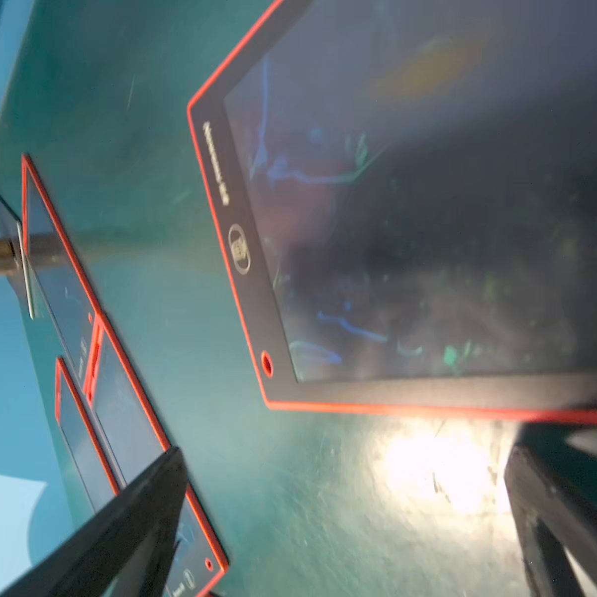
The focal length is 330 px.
<question>What left/right and up/down correction puts the red-framed writing tablet located at (x=479, y=234) dead ahead of the jaws? Tell me briefly.</question>
<answer>Jog 0.03 m right and 0.06 m up.</answer>
<question>The red-framed writing tablet located at (x=479, y=234): still ahead of the fingertips after they advance 0.011 m in the direction they face? Reply YES or NO.</question>
<answer>YES.</answer>
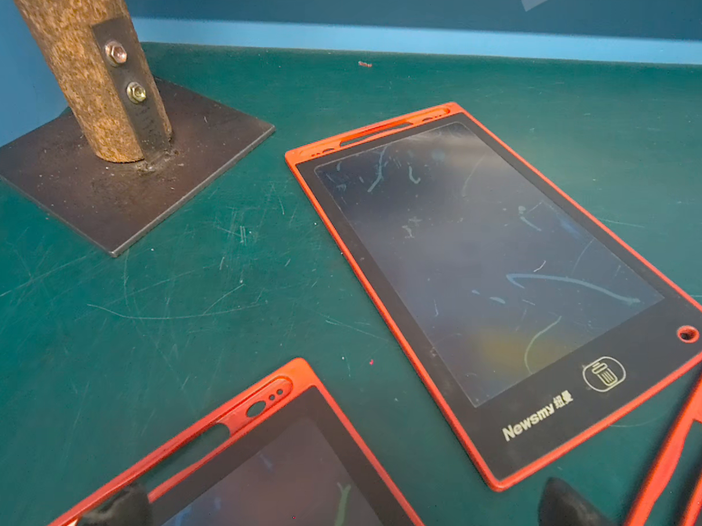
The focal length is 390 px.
<question>What left/right and up/down correction puts the dark base plate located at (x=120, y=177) dead ahead of the jaws? Tell me briefly.</question>
<answer>Jog 0.14 m left and 0.02 m up.</answer>
<question>The dark base plate: still ahead of the fingertips after they advance 0.09 m in the direction they face? Reply YES or NO.</question>
<answer>YES.</answer>
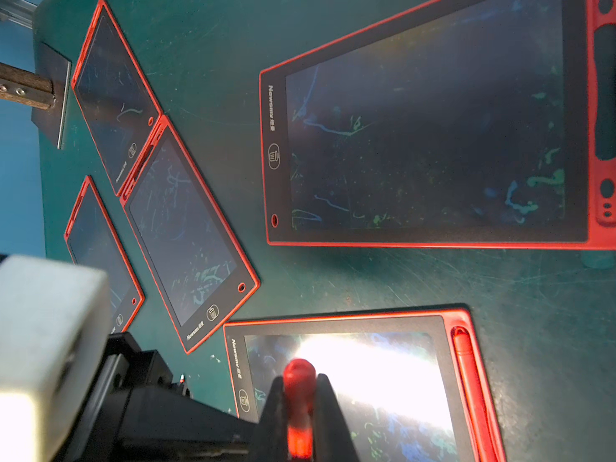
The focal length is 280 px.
<question>The seated stylus located at (x=473, y=386): still ahead of the fingertips after they advance 0.08 m in the direction they face? Reply YES or NO.</question>
<answer>NO.</answer>
